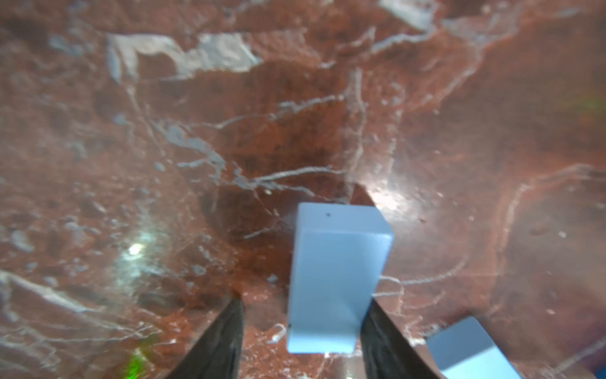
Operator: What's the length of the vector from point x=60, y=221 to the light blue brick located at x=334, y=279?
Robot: 0.096 m
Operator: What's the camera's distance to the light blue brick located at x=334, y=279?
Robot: 0.071 m
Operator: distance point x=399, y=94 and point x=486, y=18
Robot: 0.026 m
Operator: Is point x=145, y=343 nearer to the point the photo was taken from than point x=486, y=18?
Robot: no
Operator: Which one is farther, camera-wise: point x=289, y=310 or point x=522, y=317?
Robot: point x=522, y=317
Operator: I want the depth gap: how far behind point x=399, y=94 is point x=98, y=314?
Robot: 0.033 m
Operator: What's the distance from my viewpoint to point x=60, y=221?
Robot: 0.073 m
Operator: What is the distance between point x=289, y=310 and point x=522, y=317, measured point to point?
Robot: 0.132 m
